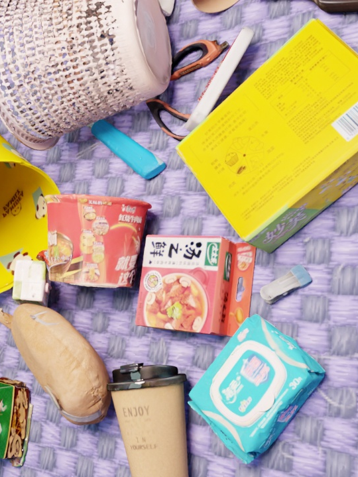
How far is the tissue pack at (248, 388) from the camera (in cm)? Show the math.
Edges: (295, 340), (218, 438)
True size ≈ 13.2 cm
Apparent size = √((295 − 218)² + (438 − 340)²) = 125 px
Focal length ≈ 610 px
Depth = focal length × true size ÷ apparent size = 610 × 13.2 ÷ 125 = 64.4 cm
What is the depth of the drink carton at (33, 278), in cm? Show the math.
Edges: (26, 257), (26, 303)
True size ≈ 6.2 cm
Apparent size = 303 − 257 = 46 px
Depth = focal length × true size ÷ apparent size = 610 × 6.2 ÷ 46 = 82.2 cm
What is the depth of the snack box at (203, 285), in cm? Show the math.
Edges: (138, 285), (251, 285)
True size ≈ 13.3 cm
Apparent size = 251 − 138 = 113 px
Depth = focal length × true size ÷ apparent size = 610 × 13.3 ÷ 113 = 71.8 cm
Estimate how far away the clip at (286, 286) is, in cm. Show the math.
Edges: (262, 298), (307, 271)
True size ≈ 5.8 cm
Apparent size = √((307 − 262)² + (298 − 271)²) = 52 px
Depth = focal length × true size ÷ apparent size = 610 × 5.8 ÷ 52 = 68.0 cm
